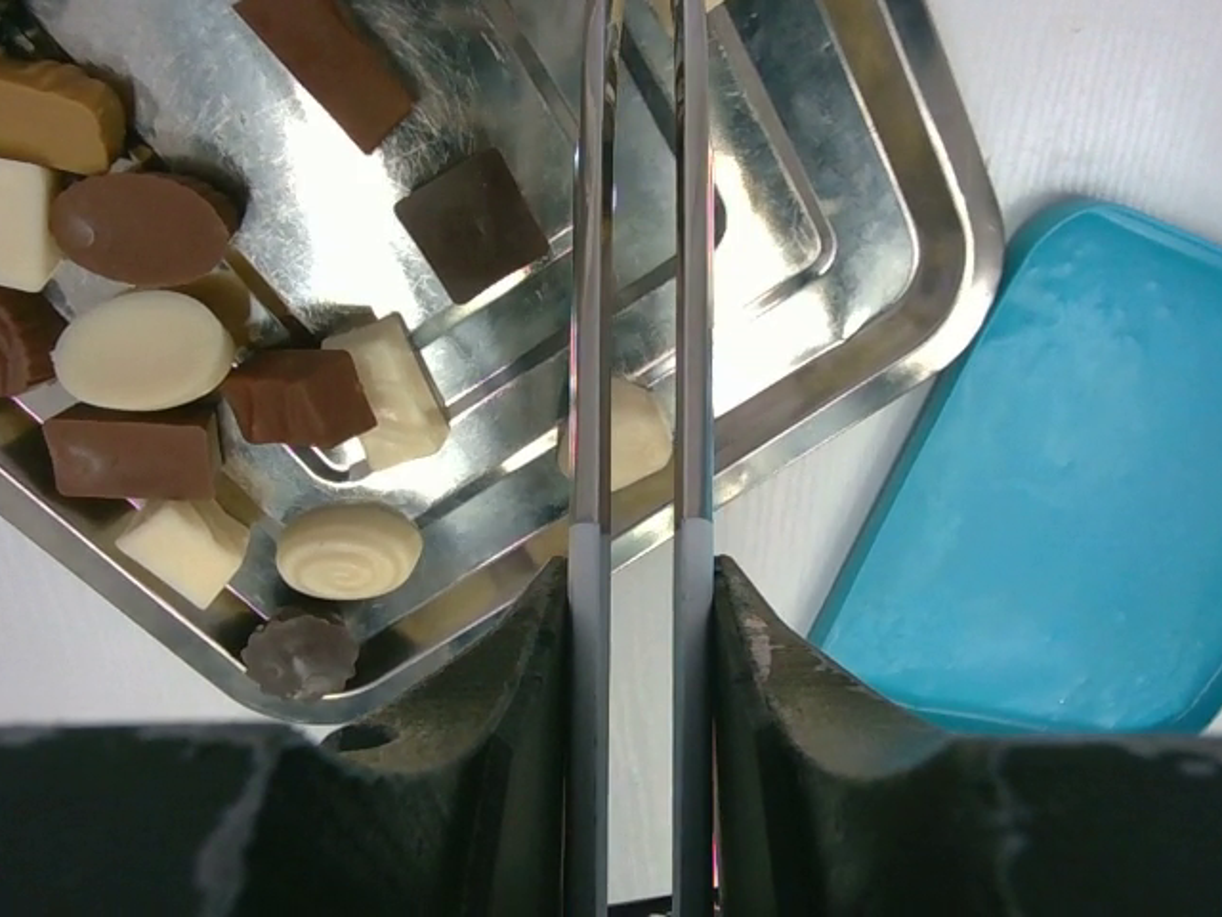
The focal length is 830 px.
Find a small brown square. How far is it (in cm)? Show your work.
Location: (468, 220)
Endpoints: (443, 175), (504, 276)
Apparent size = sqrt((504 - 443)^2 + (276 - 175)^2) = 118 px
Real size ≈ 2.6 cm
Depth = focal length * real size / apparent size = 830 * 2.6 / 118 = 18.3 cm
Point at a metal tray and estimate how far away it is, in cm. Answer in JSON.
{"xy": [862, 239], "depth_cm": 22.6}
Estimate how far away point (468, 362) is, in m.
0.222
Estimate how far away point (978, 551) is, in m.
0.281
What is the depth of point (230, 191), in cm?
19.3
